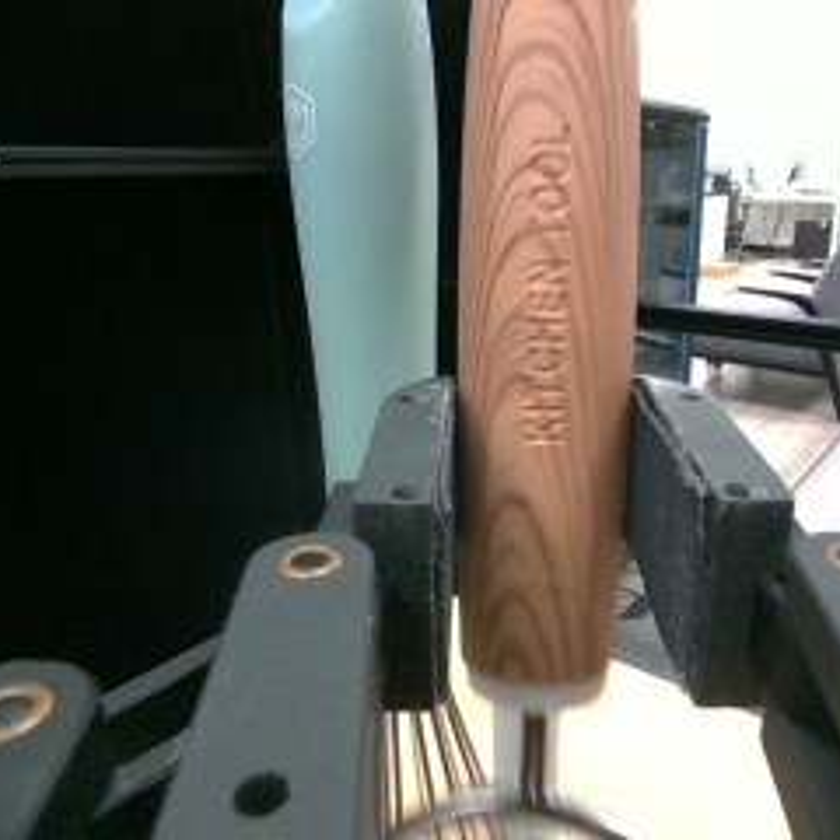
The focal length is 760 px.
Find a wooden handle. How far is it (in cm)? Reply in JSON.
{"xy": [547, 215], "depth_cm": 9.3}
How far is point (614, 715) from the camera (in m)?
0.527
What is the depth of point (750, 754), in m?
0.490
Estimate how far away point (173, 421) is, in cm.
120.3
